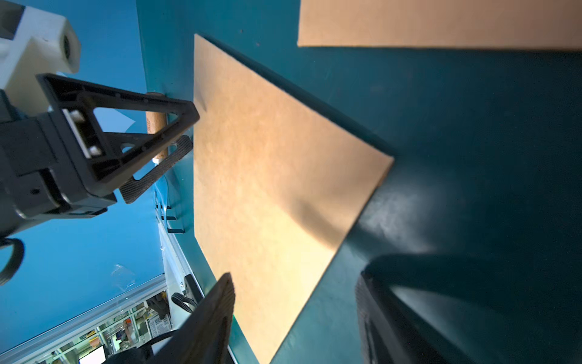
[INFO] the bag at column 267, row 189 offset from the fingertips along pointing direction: 5 centimeters
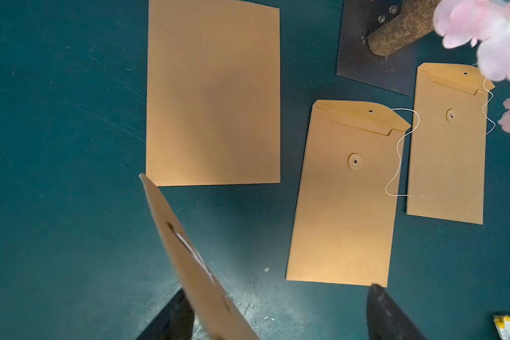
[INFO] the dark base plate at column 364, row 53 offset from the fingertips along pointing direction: 36 centimeters
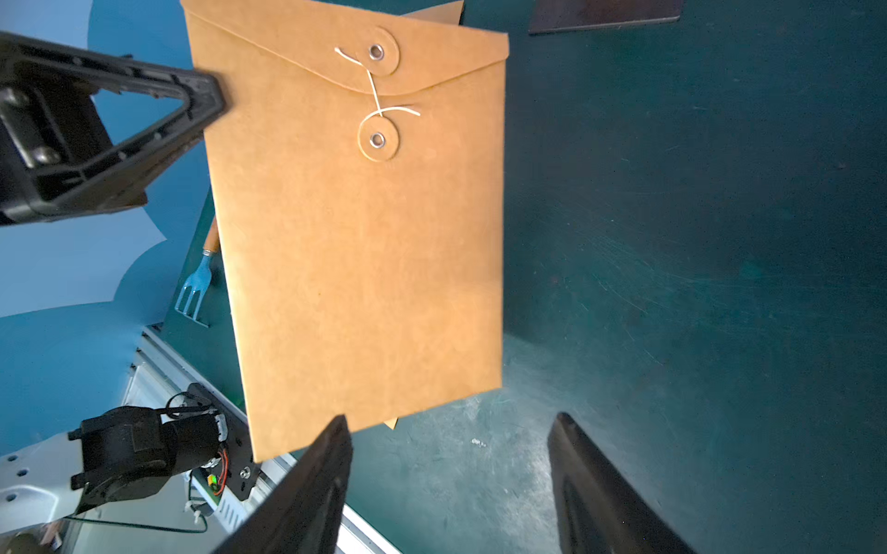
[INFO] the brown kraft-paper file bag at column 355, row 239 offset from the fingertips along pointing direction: 9 centimeters
